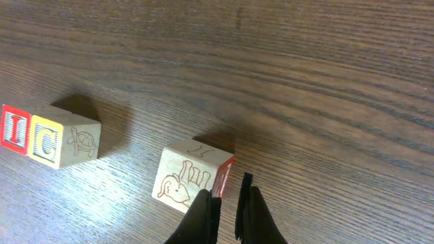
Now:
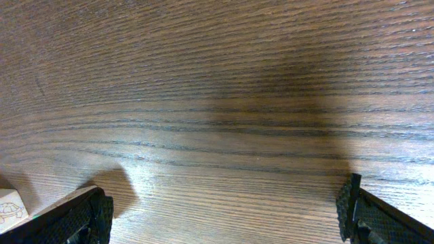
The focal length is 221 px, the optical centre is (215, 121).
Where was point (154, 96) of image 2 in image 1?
[422, 79]
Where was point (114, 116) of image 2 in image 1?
[337, 83]
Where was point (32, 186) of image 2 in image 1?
[131, 125]
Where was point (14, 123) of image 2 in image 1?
[162, 46]
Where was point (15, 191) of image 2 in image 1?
[99, 124]
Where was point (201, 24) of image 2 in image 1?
out of view
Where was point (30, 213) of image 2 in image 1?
[100, 157]
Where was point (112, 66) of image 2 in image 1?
[377, 28]
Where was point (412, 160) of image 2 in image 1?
out of view
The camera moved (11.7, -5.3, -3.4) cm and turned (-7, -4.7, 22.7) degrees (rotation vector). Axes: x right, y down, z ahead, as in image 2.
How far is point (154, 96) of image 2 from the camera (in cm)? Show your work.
Match in image 1: (422, 79)
Lens distortion: small
With the camera's turn undone = (422, 79) rotated by (7, 4.7, -22.7) degrees = (428, -47)
Shift in x = 428 − 154 = 274 px
Pixels from centre = 428 − 215 = 213 px
Depth = (focal length × move right − pixels from centre × move ahead) / shift = (221 × 11.7 − 213 × (-3.4)) / 274 = (2585.7 − (-724.2)) / 274 = 3309.9 / 274 = 12.1 cm
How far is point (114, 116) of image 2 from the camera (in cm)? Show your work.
Match in image 1: (337, 83)
Lens distortion: small
With the camera's turn undone = (337, 83) rotated by (7, 4.7, -22.7) degrees = (335, 0)
Shift in x = 335 − 114 = 221 px
Pixels from centre = 335 − 215 = 120 px
Depth = (focal length × move right − pixels from centre × move ahead) / shift = (221 × 11.7 − 120 × (-3.4)) / 221 = (2585.7 − (-408)) / 221 = 2993.7 / 221 = 13.5 cm
